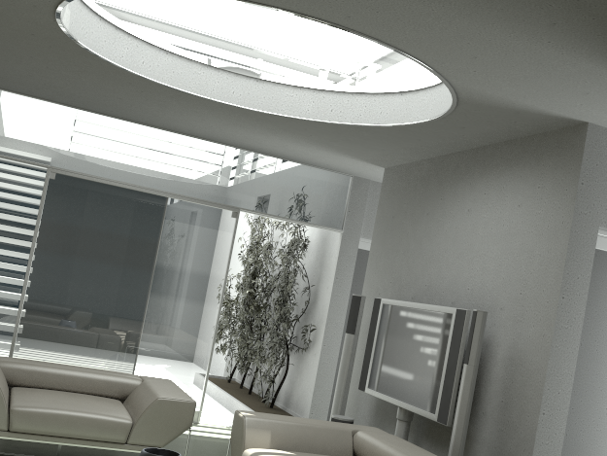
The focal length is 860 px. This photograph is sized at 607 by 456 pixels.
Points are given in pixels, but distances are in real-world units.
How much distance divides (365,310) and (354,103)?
2177 mm

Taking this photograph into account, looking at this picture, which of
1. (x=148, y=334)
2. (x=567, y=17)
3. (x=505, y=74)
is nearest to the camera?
(x=567, y=17)

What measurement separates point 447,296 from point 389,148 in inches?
56.0

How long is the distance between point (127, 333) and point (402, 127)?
3457 mm

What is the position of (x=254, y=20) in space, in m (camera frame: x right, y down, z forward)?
(-0.29, -1.27, 5.41)

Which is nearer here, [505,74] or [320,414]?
[505,74]

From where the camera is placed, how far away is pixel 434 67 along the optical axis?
4.68 meters

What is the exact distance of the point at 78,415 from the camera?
17.6 ft

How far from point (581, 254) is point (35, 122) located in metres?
5.12

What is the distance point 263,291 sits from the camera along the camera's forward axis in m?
10.5

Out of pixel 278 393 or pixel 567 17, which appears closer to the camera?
pixel 567 17

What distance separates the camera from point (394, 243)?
7530mm

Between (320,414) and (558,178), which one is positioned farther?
(320,414)

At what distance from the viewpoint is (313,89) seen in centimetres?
663

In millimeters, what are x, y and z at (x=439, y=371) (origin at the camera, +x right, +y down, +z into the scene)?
(926, 980, 5786)

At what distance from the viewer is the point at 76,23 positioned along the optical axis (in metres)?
5.59

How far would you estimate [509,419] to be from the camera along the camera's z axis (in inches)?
207

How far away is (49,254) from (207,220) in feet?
4.80

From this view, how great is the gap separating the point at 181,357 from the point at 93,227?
1.46 m

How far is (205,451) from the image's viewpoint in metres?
6.96

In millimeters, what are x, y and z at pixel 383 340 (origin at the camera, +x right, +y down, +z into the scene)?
(632, 895, 6783)

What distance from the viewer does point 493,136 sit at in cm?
598

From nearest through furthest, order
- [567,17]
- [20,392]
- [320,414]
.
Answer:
[567,17]
[20,392]
[320,414]
